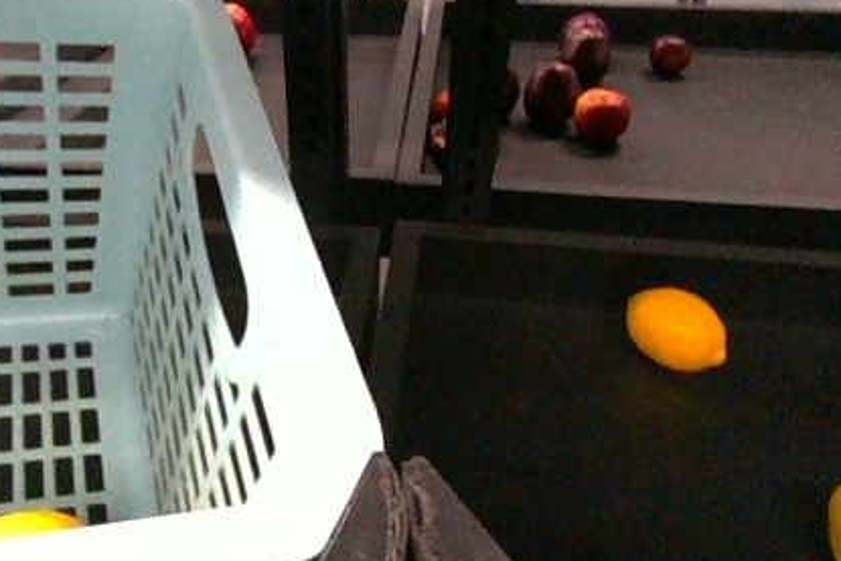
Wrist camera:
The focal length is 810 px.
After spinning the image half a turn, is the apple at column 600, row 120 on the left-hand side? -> Yes
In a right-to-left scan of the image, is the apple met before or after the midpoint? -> Before
